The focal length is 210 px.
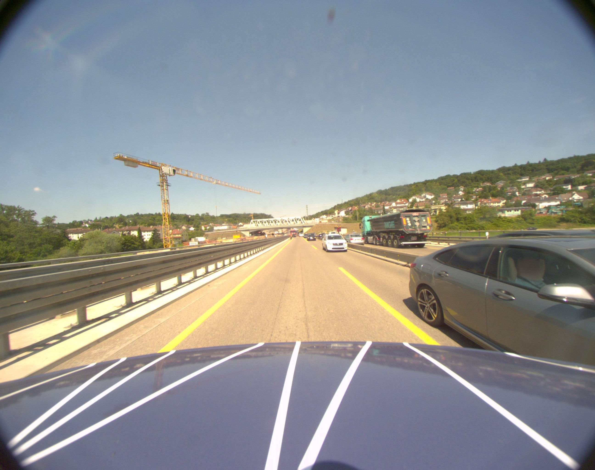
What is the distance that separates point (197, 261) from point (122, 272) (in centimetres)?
311

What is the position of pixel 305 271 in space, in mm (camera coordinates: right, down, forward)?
(291, 1535, 9317)

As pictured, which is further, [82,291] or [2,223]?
[2,223]

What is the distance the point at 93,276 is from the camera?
12.3 ft

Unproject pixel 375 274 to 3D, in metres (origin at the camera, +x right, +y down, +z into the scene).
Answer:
(3.01, 1.46, 8.14)

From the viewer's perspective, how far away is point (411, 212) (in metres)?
19.1

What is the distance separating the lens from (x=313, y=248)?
23.2 m

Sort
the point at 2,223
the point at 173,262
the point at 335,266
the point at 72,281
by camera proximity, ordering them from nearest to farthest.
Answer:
the point at 72,281 < the point at 173,262 < the point at 335,266 < the point at 2,223

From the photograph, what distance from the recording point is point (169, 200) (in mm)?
68844

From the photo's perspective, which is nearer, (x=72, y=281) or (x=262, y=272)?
(x=72, y=281)

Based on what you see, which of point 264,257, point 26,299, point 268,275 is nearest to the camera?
point 26,299

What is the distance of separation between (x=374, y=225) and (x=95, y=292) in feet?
77.1

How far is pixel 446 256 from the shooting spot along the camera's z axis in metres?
3.16

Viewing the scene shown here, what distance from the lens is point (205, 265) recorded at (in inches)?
321

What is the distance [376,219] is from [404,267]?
20185mm

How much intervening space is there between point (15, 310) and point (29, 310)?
0.43 ft

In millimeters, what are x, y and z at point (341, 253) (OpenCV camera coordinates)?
(3447, 1299, 16906)

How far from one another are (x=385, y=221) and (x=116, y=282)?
2090 cm

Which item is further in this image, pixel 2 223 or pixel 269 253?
pixel 2 223

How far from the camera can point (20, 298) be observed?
8.95 ft

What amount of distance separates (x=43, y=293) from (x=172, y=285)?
174 inches

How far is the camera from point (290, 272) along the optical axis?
9.37m

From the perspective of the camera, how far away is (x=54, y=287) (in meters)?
3.11
